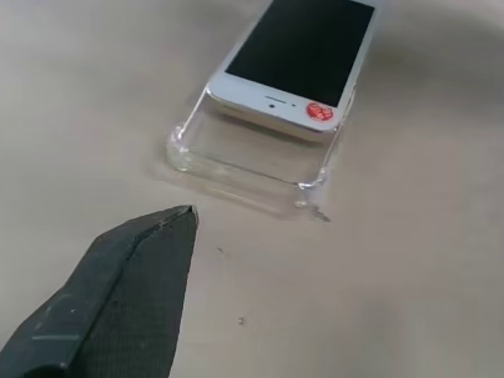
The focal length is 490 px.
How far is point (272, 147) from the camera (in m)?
0.18
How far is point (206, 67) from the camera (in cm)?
20.5
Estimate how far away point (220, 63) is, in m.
0.21
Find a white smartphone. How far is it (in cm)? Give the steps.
Position in the image: (288, 76)
Edges: (246, 33), (358, 72)
Apparent size = √((358 − 246)² + (72 − 33)²) = 119 px
True size ≈ 5.2 cm
Distance = focal length × true size ÷ apparent size = 490 × 5.2 ÷ 119 = 21.4 cm
